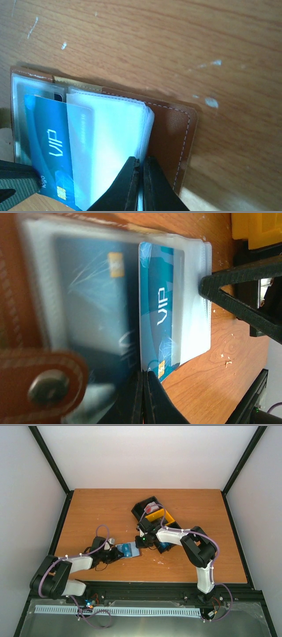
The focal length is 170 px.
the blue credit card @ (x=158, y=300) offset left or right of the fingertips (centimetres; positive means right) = 1.0
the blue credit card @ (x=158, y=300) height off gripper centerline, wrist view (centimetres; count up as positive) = 3.8
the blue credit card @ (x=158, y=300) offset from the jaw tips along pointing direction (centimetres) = 2.7
